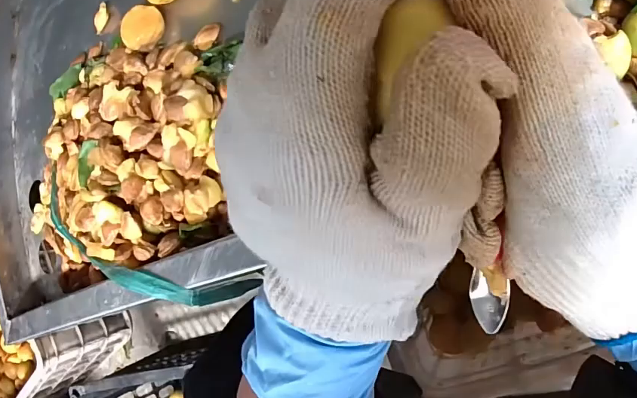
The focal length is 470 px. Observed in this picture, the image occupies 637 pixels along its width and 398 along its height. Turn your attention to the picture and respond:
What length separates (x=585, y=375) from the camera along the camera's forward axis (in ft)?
0.55

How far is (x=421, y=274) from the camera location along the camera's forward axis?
0.479 feet

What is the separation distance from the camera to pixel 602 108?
0.335 feet

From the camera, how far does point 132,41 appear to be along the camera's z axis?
1.321ft

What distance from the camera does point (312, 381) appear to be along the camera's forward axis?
16.9cm

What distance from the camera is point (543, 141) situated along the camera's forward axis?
10.9 centimetres

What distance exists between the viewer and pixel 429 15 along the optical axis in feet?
0.37
